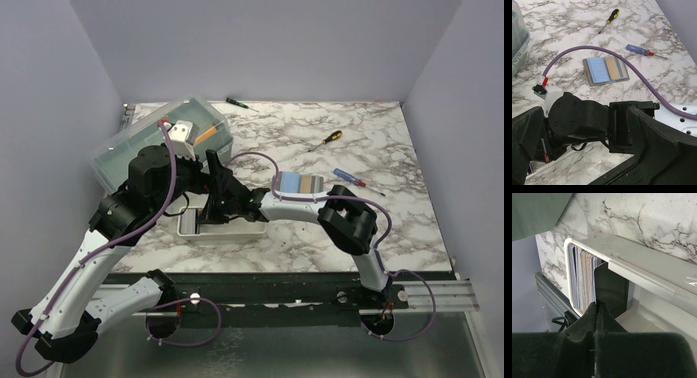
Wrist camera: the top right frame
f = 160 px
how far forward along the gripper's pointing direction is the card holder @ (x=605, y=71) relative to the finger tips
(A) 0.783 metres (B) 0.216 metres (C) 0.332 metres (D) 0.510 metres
(C)
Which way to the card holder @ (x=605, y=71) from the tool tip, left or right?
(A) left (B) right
(B)
